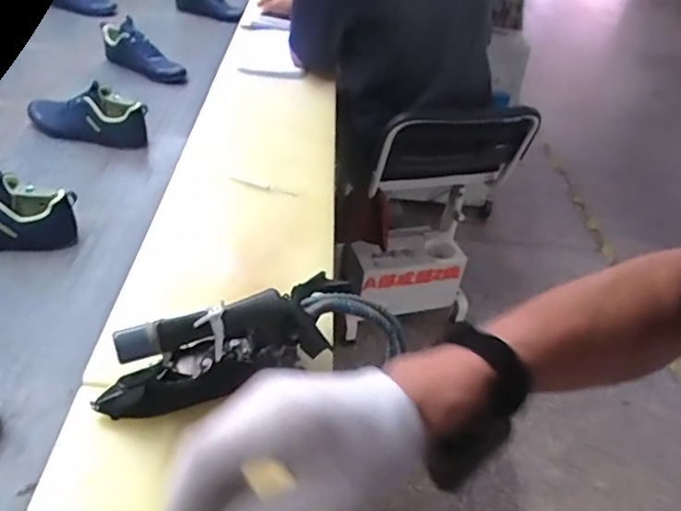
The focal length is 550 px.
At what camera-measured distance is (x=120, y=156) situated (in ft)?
3.445

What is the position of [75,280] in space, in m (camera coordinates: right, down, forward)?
(-0.386, 0.037, 0.794)

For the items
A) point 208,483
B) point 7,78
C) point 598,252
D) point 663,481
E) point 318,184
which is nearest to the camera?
point 208,483

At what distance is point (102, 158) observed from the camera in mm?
1024

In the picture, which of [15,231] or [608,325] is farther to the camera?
[15,231]

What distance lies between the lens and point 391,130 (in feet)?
3.991

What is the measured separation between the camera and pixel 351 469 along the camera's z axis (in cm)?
27.2

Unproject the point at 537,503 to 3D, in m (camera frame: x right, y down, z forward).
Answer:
(0.471, 0.592, 1.305)

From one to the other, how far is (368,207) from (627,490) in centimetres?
97.6

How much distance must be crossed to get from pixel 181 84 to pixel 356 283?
2.285 ft

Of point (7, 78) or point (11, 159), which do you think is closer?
point (11, 159)

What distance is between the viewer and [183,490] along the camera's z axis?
0.251m

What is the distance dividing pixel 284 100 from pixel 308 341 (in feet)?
2.374

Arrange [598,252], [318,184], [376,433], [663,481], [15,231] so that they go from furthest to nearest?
[598,252], [663,481], [318,184], [15,231], [376,433]

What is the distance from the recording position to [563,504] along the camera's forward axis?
1.317 metres

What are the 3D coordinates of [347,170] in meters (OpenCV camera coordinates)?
(0.018, -0.223, 1.424)

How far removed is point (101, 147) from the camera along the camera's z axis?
1.047 meters

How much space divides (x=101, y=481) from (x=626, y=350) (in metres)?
0.457

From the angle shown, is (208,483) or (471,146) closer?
(208,483)

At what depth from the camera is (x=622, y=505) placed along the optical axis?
1.347 meters

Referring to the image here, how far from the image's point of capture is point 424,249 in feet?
5.275

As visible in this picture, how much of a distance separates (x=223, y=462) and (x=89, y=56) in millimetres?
1456

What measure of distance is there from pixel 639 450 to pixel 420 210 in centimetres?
116.1
